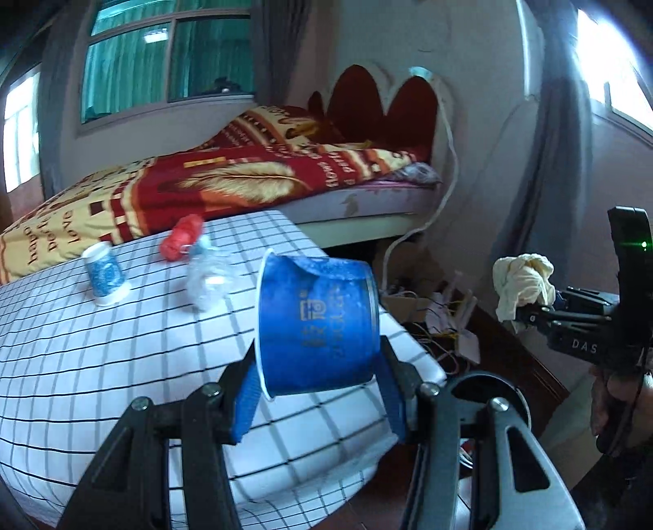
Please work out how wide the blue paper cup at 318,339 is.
2.0 inches

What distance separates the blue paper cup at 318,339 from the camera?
3.9 inches

